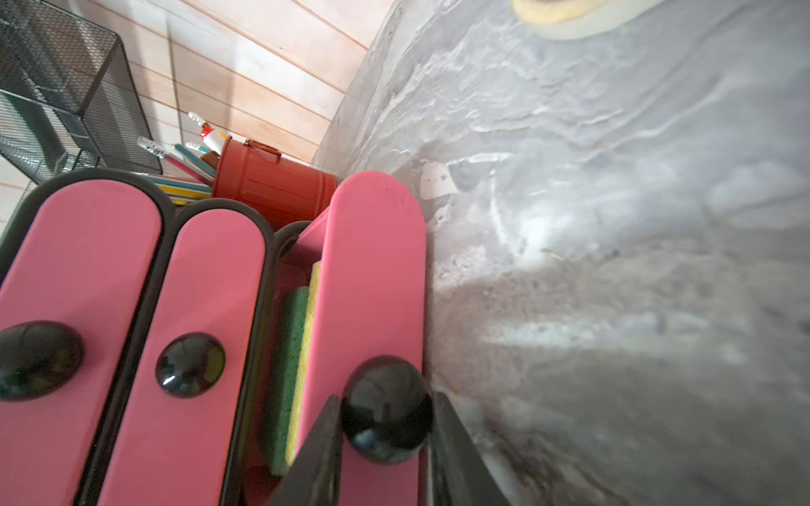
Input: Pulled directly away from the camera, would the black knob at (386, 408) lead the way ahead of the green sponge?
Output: no
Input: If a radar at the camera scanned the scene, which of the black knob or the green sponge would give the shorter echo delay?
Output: the black knob
